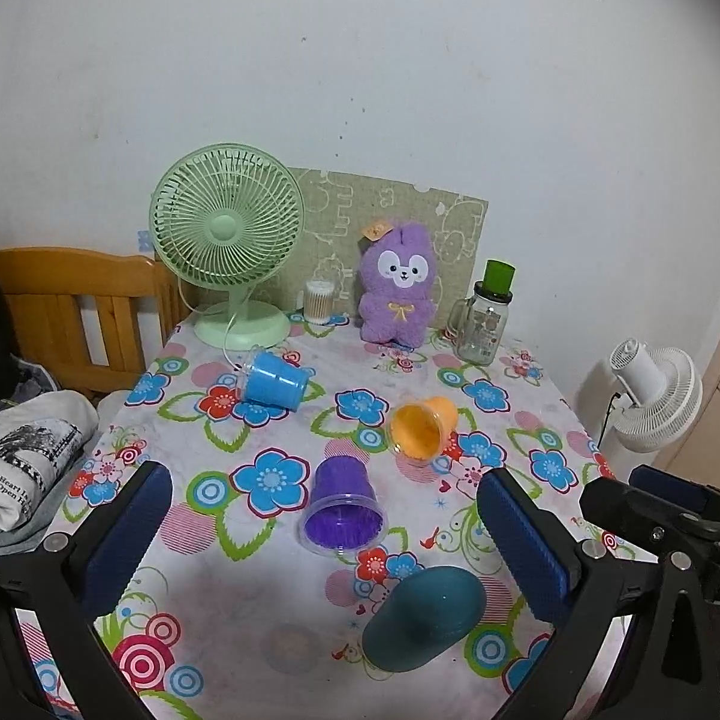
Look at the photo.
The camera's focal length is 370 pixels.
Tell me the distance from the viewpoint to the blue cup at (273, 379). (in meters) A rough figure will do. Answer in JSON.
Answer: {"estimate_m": 0.46}
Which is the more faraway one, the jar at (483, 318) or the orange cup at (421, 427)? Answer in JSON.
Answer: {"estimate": "jar"}
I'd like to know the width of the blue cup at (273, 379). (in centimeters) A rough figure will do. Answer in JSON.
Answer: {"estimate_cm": 8}
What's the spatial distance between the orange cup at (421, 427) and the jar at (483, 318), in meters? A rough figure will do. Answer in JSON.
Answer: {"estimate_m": 0.27}
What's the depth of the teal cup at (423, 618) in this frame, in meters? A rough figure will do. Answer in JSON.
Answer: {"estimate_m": 0.17}
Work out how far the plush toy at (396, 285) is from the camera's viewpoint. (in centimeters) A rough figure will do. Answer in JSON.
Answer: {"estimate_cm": 62}
